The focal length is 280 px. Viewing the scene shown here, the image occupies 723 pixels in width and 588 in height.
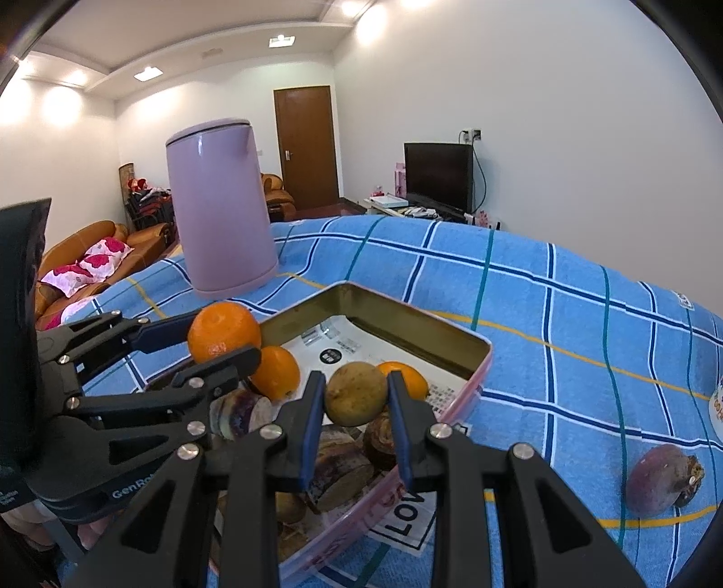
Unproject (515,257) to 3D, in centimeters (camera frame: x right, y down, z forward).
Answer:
(18.5, -6.0, 27.4)

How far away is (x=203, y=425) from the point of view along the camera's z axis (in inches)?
3.38

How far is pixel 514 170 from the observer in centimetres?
121.4

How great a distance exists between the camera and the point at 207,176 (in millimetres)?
264

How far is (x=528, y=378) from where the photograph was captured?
186mm

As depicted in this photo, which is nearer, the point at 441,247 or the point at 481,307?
the point at 481,307

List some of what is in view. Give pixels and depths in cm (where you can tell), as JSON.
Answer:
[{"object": "purple fruit", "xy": [664, 480]}, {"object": "brownish-yellow round fruit", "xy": [356, 394], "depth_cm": 10.2}]

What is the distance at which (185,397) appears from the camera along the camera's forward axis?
0.095 m

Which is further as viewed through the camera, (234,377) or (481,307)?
(481,307)

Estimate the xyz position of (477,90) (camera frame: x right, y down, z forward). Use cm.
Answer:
(77.3, -136.9, 118.9)

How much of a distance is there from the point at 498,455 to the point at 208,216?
1.144ft

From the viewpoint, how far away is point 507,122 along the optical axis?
3.642ft

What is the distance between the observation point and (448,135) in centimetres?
161.5

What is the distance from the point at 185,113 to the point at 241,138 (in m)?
4.378

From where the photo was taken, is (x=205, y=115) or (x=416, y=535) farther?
(x=205, y=115)

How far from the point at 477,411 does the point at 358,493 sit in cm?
10.1

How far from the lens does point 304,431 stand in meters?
0.080

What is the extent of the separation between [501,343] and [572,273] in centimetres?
13.4
